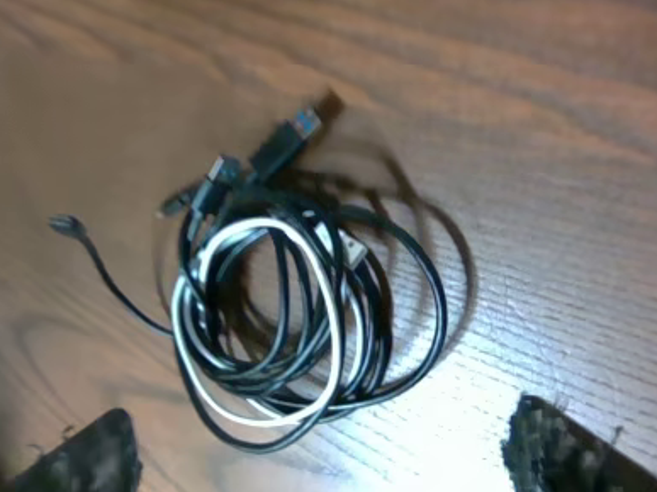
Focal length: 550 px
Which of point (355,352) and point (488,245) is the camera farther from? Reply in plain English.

The more distant is point (355,352).

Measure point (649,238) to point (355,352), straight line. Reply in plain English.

Approximately 0.134 meters.

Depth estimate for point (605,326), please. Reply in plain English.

0.210 meters from the camera.

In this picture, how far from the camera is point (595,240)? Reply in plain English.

Somewhere near 0.209 meters.

